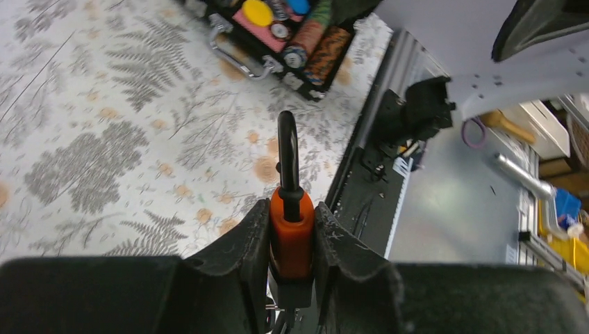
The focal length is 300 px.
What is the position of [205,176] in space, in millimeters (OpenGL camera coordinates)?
(-123, -8, -407)

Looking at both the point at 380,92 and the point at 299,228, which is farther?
the point at 380,92

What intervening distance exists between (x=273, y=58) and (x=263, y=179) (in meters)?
0.190

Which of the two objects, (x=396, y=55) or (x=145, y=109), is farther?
(x=396, y=55)

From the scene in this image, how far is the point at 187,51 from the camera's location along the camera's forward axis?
443mm

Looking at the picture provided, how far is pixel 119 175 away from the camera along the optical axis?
35.8 centimetres

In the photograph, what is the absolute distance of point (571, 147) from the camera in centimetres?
145.6

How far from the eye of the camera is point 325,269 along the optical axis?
0.088 metres

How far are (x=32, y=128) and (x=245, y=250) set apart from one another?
375 millimetres

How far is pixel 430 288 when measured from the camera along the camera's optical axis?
32 millimetres

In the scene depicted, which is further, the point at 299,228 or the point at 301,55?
the point at 301,55

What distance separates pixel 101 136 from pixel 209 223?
167 millimetres

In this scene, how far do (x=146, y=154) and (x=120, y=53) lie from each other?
0.143 metres

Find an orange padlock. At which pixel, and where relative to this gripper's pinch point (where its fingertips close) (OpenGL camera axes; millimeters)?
(292, 240), offset (1, -10, 28)

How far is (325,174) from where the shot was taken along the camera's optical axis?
0.504 m

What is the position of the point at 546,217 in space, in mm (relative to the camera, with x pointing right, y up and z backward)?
(2022, -380, -2378)

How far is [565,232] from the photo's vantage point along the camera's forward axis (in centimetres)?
229.7

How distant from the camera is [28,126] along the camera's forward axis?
32.7 cm
